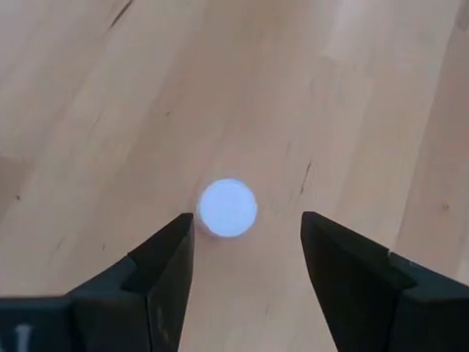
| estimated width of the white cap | 26 mm |
